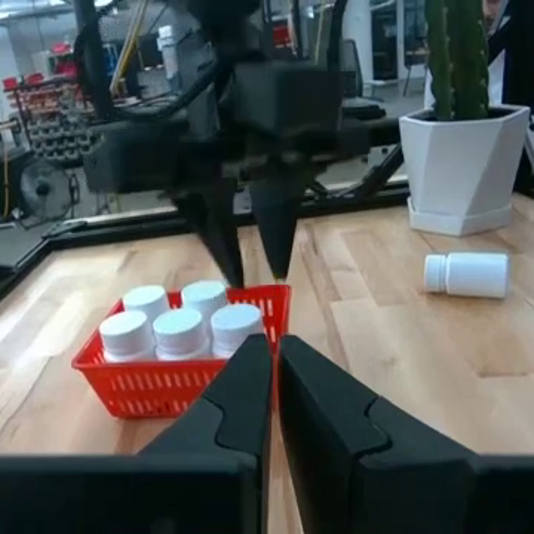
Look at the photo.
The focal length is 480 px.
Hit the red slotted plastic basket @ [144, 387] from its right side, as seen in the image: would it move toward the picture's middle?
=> no
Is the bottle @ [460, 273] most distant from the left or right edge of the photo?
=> left
